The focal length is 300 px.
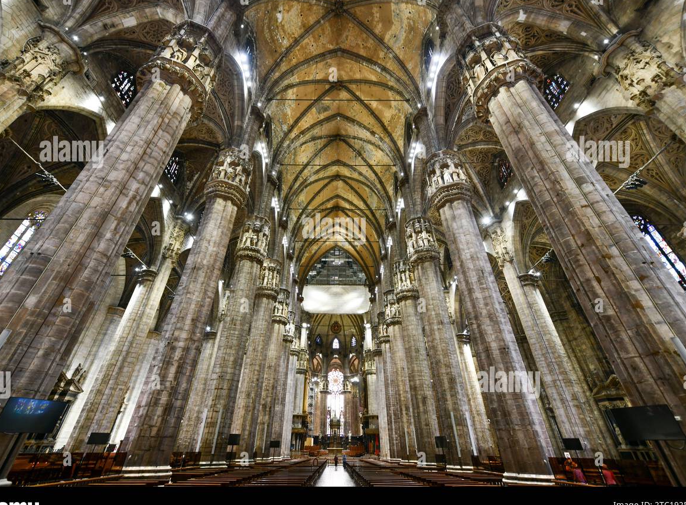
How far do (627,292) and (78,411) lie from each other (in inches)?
863

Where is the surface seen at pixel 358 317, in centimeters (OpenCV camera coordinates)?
(198, 898, 4162)

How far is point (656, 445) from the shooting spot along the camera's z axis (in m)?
3.75

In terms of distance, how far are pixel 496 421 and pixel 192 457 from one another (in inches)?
366

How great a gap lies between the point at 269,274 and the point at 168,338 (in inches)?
362

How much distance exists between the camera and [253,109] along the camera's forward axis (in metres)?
13.8

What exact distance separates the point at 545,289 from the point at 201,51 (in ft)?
69.0

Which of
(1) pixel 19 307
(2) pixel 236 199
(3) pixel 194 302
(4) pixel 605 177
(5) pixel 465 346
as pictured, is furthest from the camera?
(5) pixel 465 346

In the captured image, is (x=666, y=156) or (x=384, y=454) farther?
(x=384, y=454)

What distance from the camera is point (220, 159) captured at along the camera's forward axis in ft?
36.8

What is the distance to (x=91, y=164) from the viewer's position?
566cm

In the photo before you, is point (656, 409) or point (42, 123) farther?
point (42, 123)

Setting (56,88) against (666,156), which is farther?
(666,156)

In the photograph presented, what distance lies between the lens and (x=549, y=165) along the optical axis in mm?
5999

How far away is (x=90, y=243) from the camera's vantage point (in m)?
4.94

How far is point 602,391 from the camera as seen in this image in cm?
1610

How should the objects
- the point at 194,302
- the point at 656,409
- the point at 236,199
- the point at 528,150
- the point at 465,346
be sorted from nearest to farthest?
the point at 656,409, the point at 528,150, the point at 194,302, the point at 236,199, the point at 465,346

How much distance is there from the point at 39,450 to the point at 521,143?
1855 centimetres

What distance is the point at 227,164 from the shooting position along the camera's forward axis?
36.3 ft

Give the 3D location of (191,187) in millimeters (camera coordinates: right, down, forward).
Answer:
(-7774, -3290, 15356)

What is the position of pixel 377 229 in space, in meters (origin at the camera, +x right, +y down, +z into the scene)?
(2.73, -1.88, 25.02)

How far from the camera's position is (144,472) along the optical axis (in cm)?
622

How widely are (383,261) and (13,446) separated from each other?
20.6m
